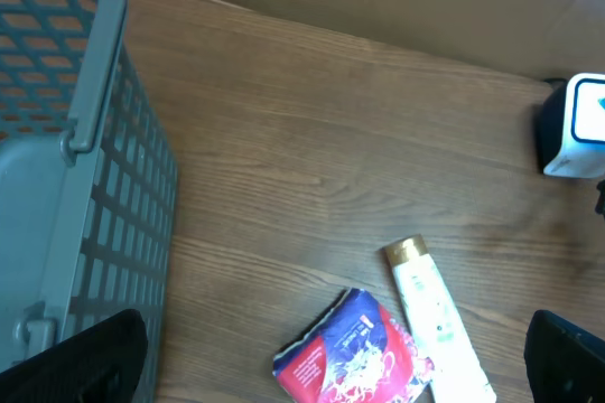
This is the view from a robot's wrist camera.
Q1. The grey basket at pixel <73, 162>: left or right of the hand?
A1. Horizontally, the grey basket at pixel <73, 162> is offset from the gripper to the left.

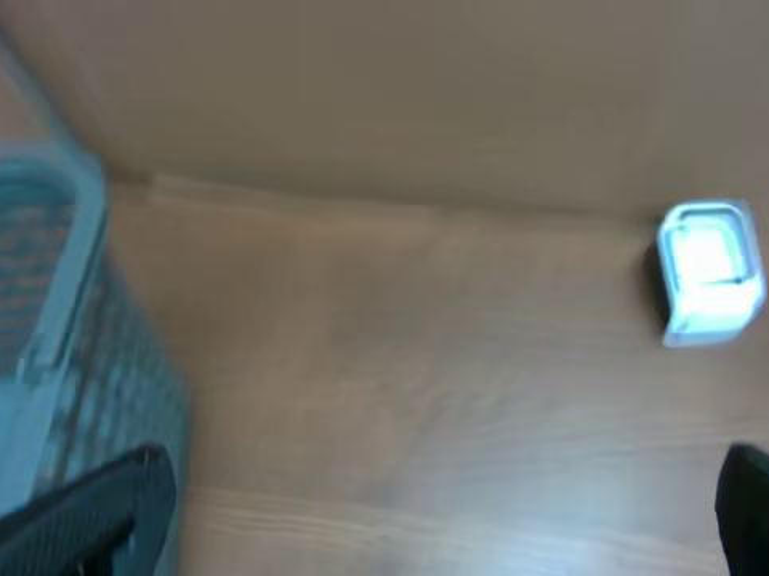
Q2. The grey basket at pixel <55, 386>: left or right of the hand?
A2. Horizontally, the grey basket at pixel <55, 386> is offset from the gripper to the left.

